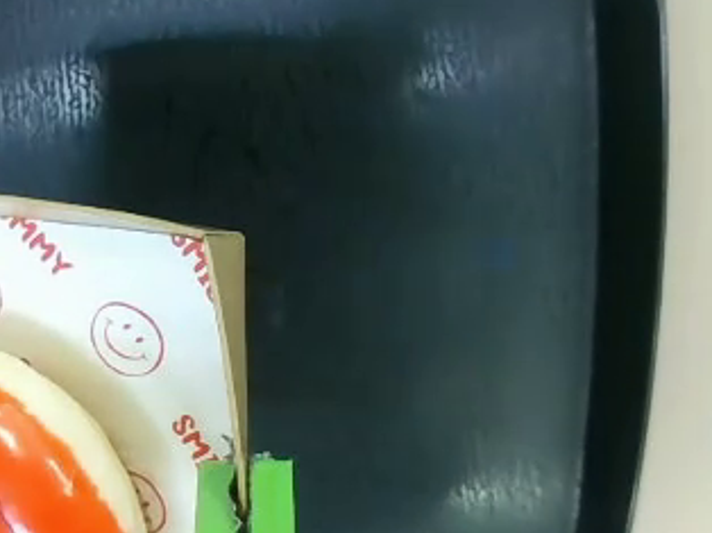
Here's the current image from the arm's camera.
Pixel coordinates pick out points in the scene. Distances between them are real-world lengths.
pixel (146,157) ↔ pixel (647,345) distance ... 20 centimeters
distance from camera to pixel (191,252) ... 15 centimeters
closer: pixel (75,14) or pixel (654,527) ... pixel (75,14)
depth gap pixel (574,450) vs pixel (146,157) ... 5 centimeters
